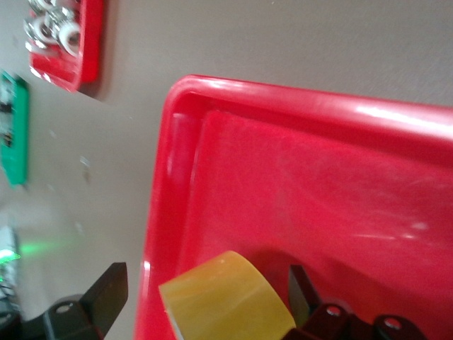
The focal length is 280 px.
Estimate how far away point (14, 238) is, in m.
1.01
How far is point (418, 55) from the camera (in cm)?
13.2
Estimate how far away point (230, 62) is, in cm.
22.0
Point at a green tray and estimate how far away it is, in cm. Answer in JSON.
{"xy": [15, 155], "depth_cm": 81.4}
